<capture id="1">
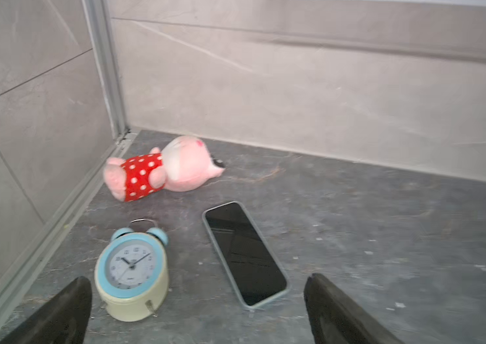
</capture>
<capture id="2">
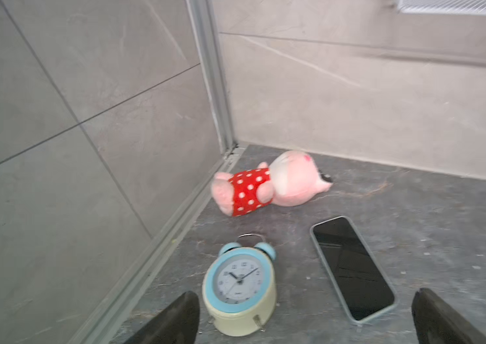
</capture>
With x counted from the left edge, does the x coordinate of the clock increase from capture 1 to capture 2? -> yes
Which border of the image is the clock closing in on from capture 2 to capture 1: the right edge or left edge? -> left edge
